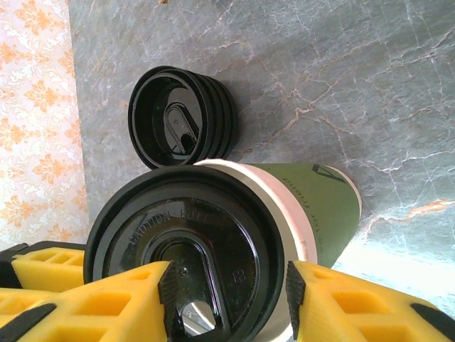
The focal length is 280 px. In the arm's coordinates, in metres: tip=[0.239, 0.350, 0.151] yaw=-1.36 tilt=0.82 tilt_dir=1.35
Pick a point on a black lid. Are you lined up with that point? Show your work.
Black lid: at (193, 216)
Spot straight below the gripper: (262, 257)
Error right in the picture ≈ -0.024 m
Error up in the picture ≈ 0.014 m
Picture right, in the arm's axes = (cos(yaw), sin(yaw)) = (cos(-1.36), sin(-1.36)) = (0.209, -0.978)
Picture up, in the arm's axes = (-sin(yaw), cos(yaw)) = (0.978, 0.209)
Move = error right × picture right + error up × picture up = -0.024 × (0.209, -0.978) + 0.014 × (0.978, 0.209) = (0.009, 0.026) m
New position = tip + move = (0.239, 0.350) + (0.009, 0.026) = (0.248, 0.376) m
Distance to move = √(0.009² + 0.026²) = 0.028 m
Lined up (within 0.02 m)? 0.028 ≥ 0.02, so no
